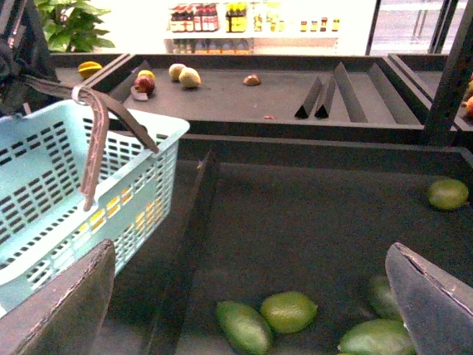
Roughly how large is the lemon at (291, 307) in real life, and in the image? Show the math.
Physical size: about 6.8 cm
Endpoints: (272, 327), (304, 295)
Size in the image = sqrt((304 - 272)^2 + (327 - 295)^2) = 45 px
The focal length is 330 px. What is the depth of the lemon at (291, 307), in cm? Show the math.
Distance = focal length * physical size / size in the image = 330 * 6.8 / 45 = 49.9 cm
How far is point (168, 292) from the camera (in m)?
0.464
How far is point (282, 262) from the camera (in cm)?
61.1
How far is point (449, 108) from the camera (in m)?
0.767
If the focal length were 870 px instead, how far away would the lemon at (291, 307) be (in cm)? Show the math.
Distance = focal length * physical size / size in the image = 870 * 6.8 / 45 = 131.5 cm
